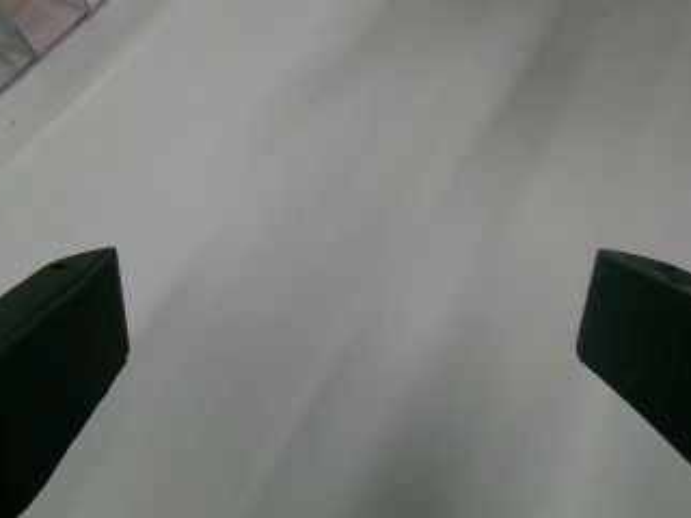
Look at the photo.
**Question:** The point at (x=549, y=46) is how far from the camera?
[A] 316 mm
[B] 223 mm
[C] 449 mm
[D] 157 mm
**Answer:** [B] 223 mm

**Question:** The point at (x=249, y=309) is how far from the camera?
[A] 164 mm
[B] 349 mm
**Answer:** [A] 164 mm

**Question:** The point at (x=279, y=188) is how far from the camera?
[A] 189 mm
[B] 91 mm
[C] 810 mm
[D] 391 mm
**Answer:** [A] 189 mm

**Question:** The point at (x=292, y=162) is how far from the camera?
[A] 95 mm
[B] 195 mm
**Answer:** [B] 195 mm

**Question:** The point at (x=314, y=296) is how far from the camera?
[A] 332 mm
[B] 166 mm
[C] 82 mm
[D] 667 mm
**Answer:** [B] 166 mm

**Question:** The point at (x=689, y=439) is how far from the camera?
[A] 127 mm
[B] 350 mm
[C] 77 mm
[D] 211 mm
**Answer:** [C] 77 mm

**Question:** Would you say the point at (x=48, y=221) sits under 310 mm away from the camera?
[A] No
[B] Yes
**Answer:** [B] Yes

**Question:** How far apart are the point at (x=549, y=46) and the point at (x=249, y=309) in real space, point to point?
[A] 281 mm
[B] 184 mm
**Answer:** [B] 184 mm

